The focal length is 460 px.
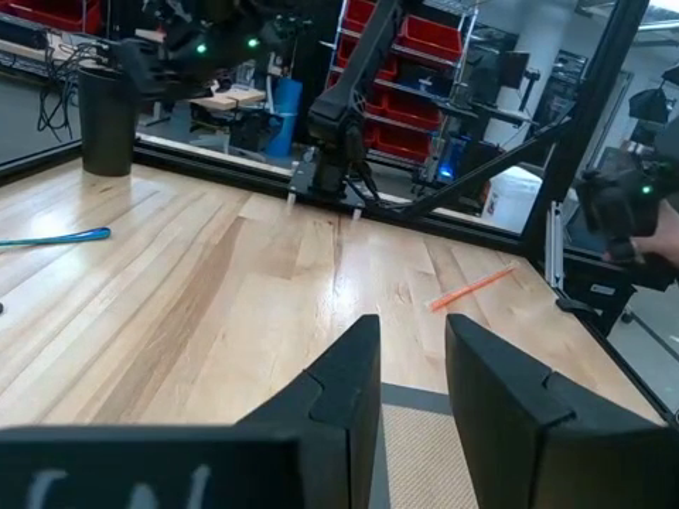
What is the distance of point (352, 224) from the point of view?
752 mm

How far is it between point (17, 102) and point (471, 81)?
4.103 meters

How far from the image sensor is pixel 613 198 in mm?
460

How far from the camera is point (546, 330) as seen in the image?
1.844 ft

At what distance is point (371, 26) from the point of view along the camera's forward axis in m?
0.703

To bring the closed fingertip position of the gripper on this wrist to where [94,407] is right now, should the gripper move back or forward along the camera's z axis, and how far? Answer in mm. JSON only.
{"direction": "forward", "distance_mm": 195}

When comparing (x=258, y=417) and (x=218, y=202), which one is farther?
(x=218, y=202)

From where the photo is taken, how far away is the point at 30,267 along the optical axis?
43.0cm

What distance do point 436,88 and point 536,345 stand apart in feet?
16.489

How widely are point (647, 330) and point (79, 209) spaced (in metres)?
3.823

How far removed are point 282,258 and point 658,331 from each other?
369.0 centimetres

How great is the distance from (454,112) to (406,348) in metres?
4.969

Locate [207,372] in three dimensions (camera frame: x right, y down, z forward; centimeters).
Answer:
(-10.0, 9.0, 35.6)

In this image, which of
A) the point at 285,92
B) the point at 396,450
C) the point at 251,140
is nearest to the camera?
the point at 396,450

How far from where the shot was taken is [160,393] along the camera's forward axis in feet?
1.072

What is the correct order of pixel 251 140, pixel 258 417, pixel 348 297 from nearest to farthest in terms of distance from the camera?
pixel 258 417, pixel 348 297, pixel 251 140

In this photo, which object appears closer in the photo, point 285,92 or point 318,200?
point 318,200

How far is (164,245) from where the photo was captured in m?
0.531

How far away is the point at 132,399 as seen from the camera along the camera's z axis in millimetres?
316

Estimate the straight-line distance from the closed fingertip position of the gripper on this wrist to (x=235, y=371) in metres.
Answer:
0.284

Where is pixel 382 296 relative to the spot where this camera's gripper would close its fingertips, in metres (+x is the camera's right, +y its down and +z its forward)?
(0.033, 0.029, 0.433)

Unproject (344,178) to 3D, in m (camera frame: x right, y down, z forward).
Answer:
(0.010, -0.126, 0.768)

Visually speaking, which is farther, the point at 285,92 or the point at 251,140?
the point at 285,92

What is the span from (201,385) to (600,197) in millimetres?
429

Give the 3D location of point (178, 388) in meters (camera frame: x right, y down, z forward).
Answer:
(-0.114, 0.096, 0.336)

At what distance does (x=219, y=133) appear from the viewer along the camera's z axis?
2.773 m

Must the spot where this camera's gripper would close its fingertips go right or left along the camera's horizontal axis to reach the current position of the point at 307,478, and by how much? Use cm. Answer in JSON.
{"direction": "left", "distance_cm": 2.1}
